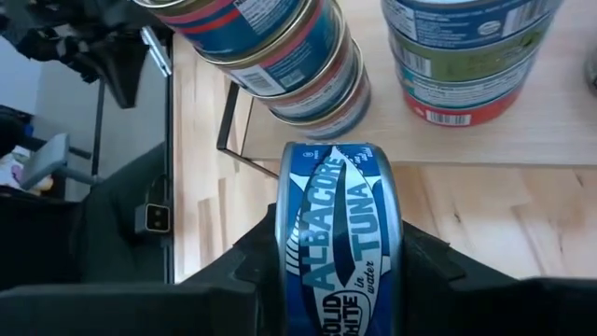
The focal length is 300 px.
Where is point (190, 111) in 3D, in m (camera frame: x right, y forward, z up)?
(-0.216, 0.582, 0.113)

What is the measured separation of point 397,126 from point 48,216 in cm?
102.9

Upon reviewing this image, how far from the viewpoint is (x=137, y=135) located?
2076 millimetres

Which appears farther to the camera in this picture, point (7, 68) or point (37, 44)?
point (7, 68)

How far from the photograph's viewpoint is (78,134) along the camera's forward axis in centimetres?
239.8

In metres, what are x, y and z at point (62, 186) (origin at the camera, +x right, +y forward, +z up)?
(-1.642, 2.052, -0.105)

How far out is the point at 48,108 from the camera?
108.66 inches

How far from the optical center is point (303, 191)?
89 mm

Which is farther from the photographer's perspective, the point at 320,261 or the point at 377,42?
the point at 377,42

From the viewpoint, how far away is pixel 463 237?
12.94 inches

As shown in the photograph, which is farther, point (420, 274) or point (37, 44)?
point (37, 44)

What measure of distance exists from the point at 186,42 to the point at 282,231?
68.9 centimetres

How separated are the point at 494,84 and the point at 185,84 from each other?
22.88 inches

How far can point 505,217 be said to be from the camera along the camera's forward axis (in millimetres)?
318

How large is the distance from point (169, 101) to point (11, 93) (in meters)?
3.148

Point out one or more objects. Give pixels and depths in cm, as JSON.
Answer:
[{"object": "blue tuna tin", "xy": [340, 244], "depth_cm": 8.2}]

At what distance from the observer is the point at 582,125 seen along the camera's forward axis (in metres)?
0.191

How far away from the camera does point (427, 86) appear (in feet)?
0.584
